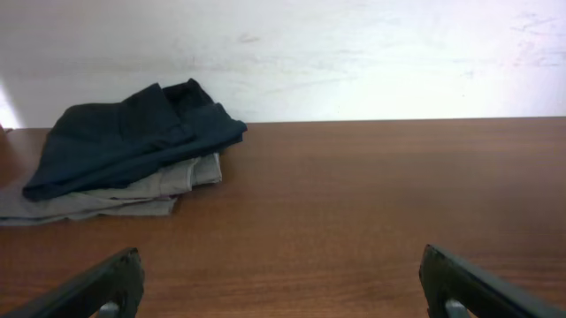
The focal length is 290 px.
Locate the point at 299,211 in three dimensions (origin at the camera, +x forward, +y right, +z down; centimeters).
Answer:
(37.3, 2.1, 6.7)

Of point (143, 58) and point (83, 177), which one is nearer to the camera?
point (83, 177)

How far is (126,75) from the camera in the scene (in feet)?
1.886

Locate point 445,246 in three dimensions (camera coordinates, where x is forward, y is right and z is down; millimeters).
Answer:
(320, 183, 97)

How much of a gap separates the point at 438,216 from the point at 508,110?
17.35 inches

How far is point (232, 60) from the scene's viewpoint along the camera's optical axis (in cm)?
56.5

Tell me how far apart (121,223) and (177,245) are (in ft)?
0.297

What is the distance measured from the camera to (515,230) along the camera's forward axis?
337mm

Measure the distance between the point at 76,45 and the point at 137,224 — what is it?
41.6 centimetres

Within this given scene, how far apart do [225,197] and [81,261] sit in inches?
6.93

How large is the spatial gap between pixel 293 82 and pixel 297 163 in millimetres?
199

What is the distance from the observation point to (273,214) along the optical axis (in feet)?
1.215

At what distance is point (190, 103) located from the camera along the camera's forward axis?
54.7 centimetres

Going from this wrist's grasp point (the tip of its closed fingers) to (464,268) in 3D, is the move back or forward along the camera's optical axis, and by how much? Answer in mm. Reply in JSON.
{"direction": "back", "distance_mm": 21}

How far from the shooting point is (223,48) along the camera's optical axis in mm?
553

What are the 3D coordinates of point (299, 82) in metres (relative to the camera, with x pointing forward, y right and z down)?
(0.588, 0.034, -0.158)

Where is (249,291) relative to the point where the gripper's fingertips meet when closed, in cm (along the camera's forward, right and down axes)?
(17.9, -3.1, 9.2)

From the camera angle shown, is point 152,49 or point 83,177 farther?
point 152,49

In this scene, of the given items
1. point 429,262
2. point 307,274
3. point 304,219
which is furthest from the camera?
point 304,219

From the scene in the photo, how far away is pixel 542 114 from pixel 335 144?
1.626 feet

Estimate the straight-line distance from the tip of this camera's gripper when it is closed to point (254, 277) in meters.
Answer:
0.211

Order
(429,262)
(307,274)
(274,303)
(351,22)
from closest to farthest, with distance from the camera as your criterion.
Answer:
(429,262), (274,303), (307,274), (351,22)

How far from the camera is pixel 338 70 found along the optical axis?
1.894 feet

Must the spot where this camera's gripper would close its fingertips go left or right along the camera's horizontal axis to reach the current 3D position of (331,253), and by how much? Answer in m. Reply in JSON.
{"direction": "right", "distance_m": 0.054}

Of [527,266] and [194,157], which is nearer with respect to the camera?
[527,266]

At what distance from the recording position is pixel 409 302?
0.859ft

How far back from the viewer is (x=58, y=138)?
0.446 m
